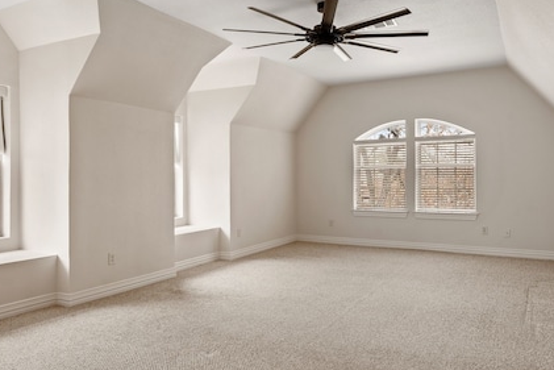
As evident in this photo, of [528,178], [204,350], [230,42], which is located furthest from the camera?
[528,178]

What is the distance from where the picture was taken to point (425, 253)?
7.06 metres

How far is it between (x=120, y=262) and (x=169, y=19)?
8.67 ft

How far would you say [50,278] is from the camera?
15.2 ft

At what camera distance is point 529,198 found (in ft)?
21.6

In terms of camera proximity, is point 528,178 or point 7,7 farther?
point 528,178

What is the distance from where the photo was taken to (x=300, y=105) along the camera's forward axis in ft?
26.1

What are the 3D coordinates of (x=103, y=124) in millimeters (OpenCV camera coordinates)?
(-1825, -640, 4886)

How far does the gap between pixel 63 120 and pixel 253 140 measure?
3397mm

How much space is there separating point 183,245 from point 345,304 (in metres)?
2.74

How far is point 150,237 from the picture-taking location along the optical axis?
5450mm

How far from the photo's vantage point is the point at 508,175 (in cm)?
676

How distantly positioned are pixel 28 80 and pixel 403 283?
15.2 feet

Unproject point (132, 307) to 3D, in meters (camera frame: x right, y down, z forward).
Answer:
(-1.40, 1.19, 4.50)

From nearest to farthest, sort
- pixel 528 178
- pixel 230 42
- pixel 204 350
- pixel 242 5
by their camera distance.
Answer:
pixel 204 350
pixel 242 5
pixel 230 42
pixel 528 178

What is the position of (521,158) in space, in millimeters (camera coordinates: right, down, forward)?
(3657, -393, 6646)

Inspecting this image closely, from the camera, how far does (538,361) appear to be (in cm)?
304

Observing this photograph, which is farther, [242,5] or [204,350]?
[242,5]

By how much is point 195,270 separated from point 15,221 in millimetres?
2222

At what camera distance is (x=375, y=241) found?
7.83m

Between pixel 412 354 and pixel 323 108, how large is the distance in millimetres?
5702

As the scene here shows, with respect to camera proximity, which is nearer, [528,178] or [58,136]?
[58,136]

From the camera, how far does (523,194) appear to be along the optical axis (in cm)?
665
